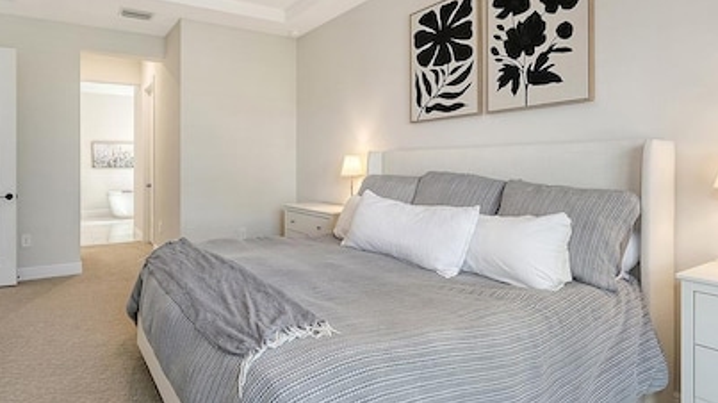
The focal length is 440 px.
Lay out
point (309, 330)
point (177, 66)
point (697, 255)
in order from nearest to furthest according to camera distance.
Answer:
point (309, 330), point (697, 255), point (177, 66)

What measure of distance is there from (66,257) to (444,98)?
3.85 meters

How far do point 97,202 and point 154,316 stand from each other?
7.53 metres

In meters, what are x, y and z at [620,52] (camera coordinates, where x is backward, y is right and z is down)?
(-2.40, 1.26, -0.75)

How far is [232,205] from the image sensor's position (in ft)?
14.5

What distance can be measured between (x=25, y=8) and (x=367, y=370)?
4383mm

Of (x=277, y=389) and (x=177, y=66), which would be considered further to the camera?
(x=177, y=66)

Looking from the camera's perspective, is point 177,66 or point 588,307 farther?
point 177,66

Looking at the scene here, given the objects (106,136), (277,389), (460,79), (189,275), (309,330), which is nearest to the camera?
(277,389)

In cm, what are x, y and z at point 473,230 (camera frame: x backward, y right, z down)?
(-229, 53, 13)

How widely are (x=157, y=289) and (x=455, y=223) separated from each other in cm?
151

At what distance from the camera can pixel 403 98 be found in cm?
355

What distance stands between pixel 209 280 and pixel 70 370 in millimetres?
1166

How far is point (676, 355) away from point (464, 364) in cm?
145

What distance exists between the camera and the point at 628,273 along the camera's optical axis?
2.31 m

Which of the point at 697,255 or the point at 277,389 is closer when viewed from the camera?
the point at 277,389

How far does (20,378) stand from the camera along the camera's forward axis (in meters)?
2.08

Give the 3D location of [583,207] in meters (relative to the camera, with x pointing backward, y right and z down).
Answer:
(-2.26, 1.00, 0.02)

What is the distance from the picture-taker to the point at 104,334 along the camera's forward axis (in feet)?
8.90

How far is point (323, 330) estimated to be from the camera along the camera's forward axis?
4.37 ft

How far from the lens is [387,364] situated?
4.09 feet

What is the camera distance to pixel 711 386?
1907 millimetres

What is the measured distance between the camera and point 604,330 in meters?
1.94
